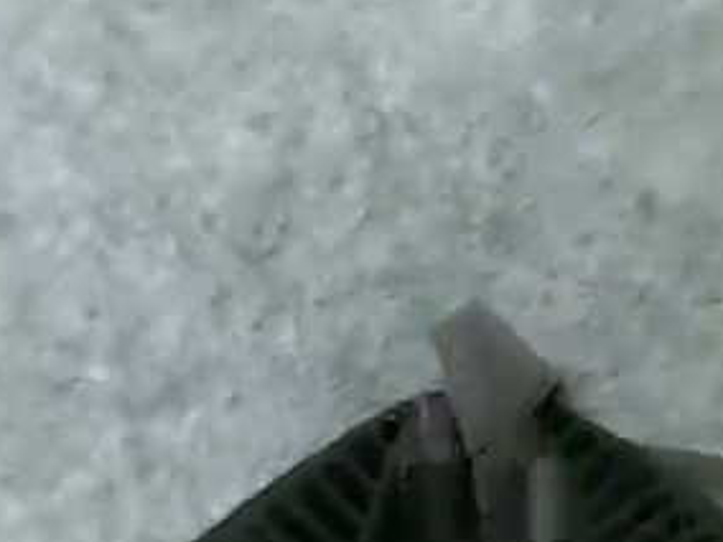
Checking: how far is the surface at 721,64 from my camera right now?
Roughly 0.150 m.
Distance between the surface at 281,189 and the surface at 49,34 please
Roughly 0.030 m in a straight line.
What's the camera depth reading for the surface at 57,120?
It's about 0.133 m away.
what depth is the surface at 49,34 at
0.133 m.
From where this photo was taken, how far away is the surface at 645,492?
Roughly 0.111 m.
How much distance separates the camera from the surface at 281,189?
The surface at 281,189 sits about 0.136 m away.
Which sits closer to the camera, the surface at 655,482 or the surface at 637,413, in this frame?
That would be the surface at 655,482.
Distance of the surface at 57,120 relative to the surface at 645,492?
Looks like 0.075 m.
